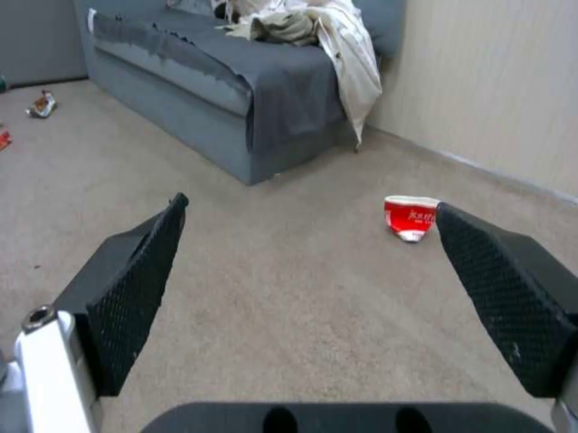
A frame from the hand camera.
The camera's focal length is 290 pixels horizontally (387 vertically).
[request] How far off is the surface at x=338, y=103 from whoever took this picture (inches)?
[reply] 40.0 in
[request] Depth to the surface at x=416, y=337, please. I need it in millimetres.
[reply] 546 mm
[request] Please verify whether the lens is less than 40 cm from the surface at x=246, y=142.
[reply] no
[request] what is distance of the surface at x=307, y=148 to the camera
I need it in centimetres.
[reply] 103.6 cm
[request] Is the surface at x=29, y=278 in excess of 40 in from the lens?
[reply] no
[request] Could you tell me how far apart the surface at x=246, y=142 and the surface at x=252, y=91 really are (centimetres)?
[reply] 10.7 cm
